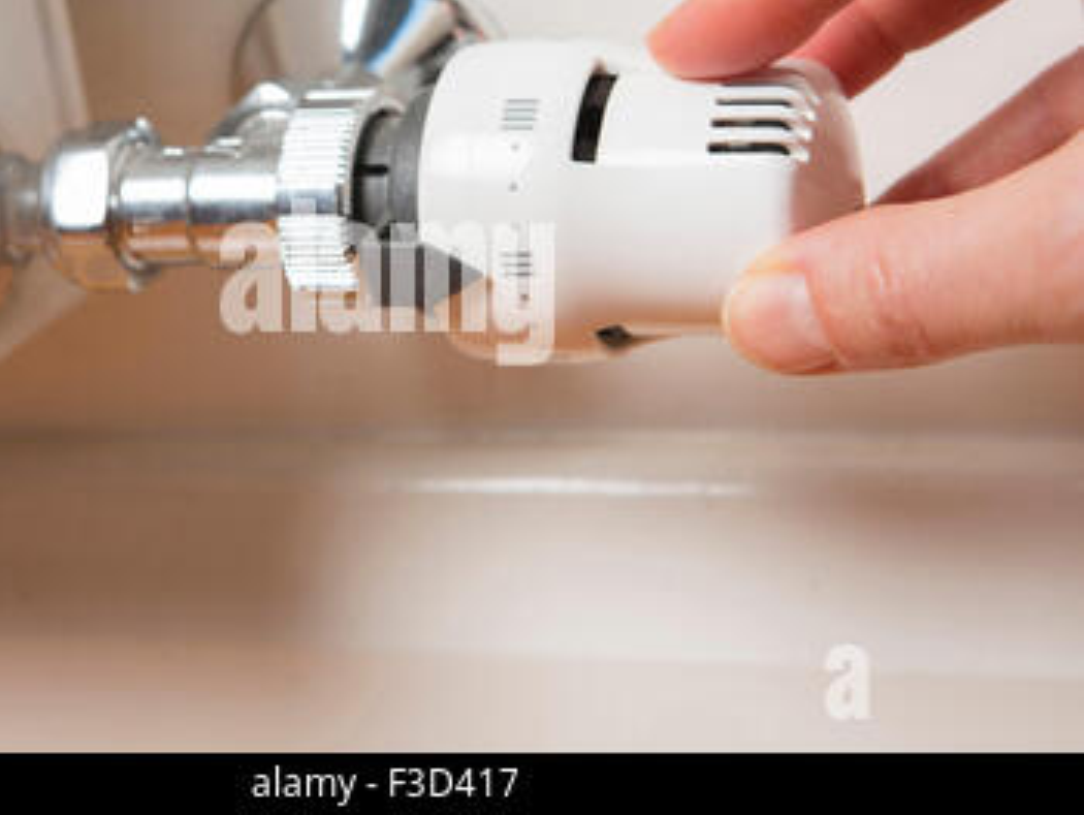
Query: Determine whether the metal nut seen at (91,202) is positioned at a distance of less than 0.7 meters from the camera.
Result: Yes
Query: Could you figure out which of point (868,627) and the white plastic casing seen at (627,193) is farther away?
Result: point (868,627)
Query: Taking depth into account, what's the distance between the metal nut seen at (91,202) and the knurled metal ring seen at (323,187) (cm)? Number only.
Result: 5.2
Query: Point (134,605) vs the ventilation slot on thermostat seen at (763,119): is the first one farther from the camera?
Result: Yes
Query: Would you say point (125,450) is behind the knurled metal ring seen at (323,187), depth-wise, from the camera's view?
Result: Yes
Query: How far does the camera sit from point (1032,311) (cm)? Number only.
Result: 31.3
